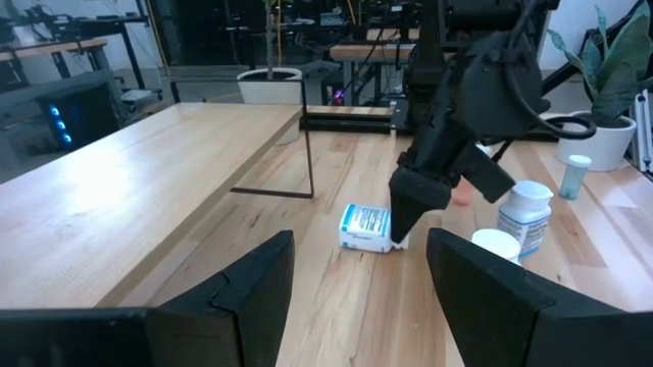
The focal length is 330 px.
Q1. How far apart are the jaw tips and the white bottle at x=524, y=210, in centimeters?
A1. The white bottle at x=524, y=210 sits 31.8 centimetres from the gripper's fingertips.

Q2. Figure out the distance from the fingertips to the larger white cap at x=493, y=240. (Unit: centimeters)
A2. The straight-line distance between the gripper tips and the larger white cap at x=493, y=240 is 22.7 centimetres.

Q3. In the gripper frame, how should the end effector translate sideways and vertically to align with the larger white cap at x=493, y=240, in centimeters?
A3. To line the gripper up with the larger white cap at x=493, y=240 in its own frame, it should move 13.4 centimetres to the right and 8.8 centimetres down.

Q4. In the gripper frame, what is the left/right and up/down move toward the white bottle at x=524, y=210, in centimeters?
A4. The in-plane displacement from the gripper axis to the white bottle at x=524, y=210 amounts to 20.1 centimetres to the right and 9.0 centimetres down.

